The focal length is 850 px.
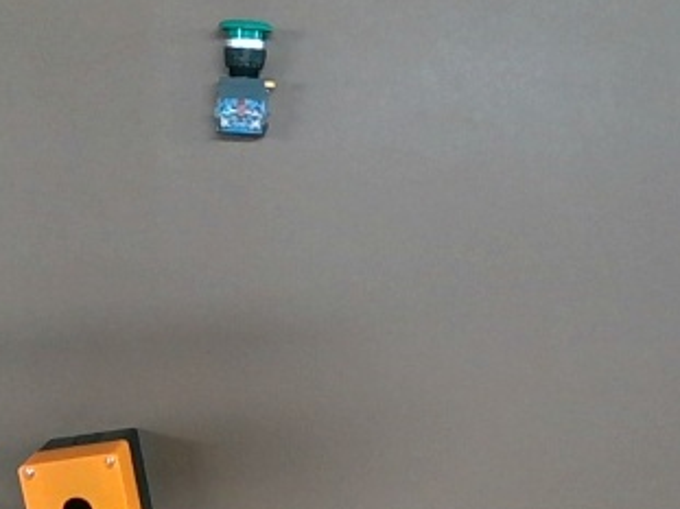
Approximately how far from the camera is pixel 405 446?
643 millimetres

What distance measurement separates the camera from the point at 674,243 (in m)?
0.628

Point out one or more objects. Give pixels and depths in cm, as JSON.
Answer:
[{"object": "button", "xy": [243, 79], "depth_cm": 60.1}]

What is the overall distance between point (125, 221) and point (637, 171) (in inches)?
14.83

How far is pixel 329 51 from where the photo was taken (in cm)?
61.6

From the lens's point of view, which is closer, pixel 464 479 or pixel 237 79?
pixel 237 79

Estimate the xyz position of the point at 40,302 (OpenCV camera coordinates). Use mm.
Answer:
(-226, 37, 632)

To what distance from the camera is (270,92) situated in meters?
0.618

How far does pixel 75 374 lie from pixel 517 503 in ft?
1.160

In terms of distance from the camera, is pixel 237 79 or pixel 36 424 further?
pixel 36 424

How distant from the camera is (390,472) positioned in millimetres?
644

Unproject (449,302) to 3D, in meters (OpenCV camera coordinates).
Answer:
(0.081, 0.036, 0.632)

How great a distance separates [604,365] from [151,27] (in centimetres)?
41.6

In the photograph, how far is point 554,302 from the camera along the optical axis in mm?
632

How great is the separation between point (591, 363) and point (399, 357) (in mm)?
145

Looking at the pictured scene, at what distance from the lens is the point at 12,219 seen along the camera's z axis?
2.056 feet

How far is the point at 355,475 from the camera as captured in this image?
25.38 inches
